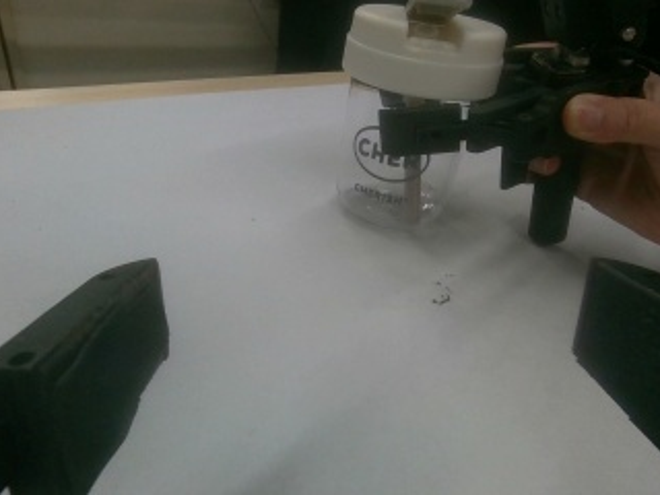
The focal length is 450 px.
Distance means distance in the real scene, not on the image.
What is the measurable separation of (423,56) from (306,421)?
16.8cm

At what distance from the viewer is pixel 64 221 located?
8.97 inches

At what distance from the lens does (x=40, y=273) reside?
7.70 inches

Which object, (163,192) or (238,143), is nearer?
(163,192)

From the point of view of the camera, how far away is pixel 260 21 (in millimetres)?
1704

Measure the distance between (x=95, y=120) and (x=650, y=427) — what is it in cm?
36.5

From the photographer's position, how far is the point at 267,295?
0.21 metres

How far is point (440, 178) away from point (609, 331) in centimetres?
17.9

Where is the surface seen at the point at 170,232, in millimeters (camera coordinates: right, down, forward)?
(-85, -8, 238)

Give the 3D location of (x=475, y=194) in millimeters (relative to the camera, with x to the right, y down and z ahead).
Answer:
(111, -40, 342)

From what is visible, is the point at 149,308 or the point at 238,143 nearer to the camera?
the point at 149,308

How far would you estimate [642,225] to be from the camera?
0.823ft

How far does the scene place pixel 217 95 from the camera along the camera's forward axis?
420mm

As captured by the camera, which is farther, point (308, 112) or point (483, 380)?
point (308, 112)

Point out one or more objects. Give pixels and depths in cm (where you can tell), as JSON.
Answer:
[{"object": "wide white lid", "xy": [425, 46], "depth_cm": 20.9}, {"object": "clear glass jar", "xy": [403, 170]}]

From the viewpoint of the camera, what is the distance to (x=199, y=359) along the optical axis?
173 mm

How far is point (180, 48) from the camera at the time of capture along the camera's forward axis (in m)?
1.53
